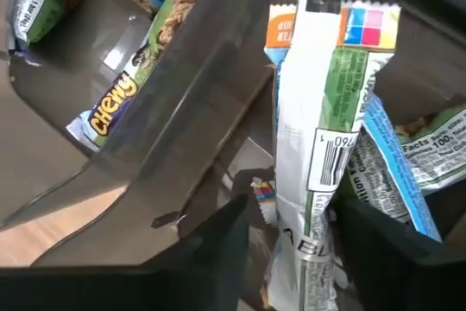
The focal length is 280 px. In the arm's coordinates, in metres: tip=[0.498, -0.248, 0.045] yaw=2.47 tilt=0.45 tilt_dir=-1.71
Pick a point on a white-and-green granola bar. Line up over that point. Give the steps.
White-and-green granola bar: at (318, 130)
Spot straight below the gripper: (293, 204)
Offset right in the picture ≈ 0.011 m
Offset up in the picture ≈ 0.027 m
Picture right, in the arm's axes = (cos(yaw), sin(yaw)) = (cos(2.47), sin(2.47)) = (-0.783, 0.622)
Picture up, in the arm's axes = (-sin(yaw), cos(yaw)) = (-0.622, -0.783)
Move = offset right × picture right + offset up × picture up = 0.011 × (-0.783, 0.622) + 0.027 × (-0.622, -0.783) = (-0.025, -0.014) m
Goal = tip + move = (0.498, -0.248) + (-0.025, -0.014) = (0.473, -0.262) m
Length of the move = √((-0.025)² + (-0.014)²) = 0.029 m
Already lined up (within 0.02 m)? 0.029 ≥ 0.02, so no
